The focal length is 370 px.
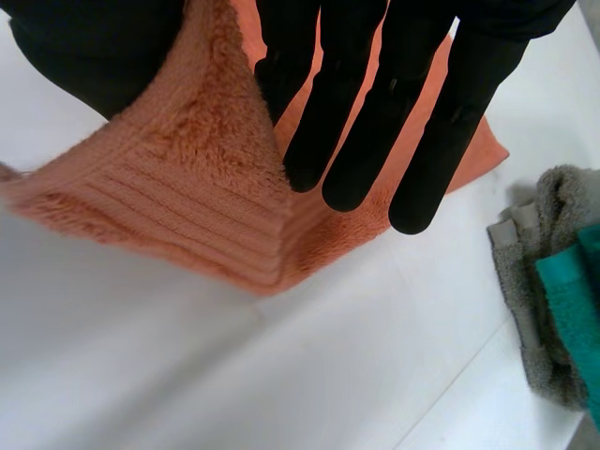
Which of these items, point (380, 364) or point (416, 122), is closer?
point (380, 364)

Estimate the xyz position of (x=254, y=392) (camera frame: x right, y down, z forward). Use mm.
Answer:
(-22, 89, 191)

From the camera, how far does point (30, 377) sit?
14.7 cm

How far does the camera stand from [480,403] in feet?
0.894

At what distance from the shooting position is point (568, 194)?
280 mm

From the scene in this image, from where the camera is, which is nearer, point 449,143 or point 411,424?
point 449,143

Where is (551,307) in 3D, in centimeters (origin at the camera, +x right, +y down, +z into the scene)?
(18.1, 6.0, 26.0)

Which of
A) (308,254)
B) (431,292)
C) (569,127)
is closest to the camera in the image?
(308,254)

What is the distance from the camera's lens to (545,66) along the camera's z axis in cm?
43.6

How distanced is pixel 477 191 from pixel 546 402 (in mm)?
188

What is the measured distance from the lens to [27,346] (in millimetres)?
148

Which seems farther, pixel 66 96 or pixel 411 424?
pixel 411 424

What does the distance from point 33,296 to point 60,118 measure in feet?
0.266

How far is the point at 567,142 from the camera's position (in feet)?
1.397

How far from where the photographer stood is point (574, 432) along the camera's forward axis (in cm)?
32.3

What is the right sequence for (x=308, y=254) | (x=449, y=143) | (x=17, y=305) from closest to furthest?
(x=449, y=143), (x=17, y=305), (x=308, y=254)

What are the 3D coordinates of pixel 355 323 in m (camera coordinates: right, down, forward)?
(0.037, 0.064, 0.230)

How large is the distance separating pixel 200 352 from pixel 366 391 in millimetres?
107

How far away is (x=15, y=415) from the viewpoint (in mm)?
143

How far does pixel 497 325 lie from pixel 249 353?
0.215m

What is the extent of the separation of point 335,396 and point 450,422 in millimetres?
101

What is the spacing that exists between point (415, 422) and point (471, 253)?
0.137 m

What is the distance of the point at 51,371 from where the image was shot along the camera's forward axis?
15.1cm
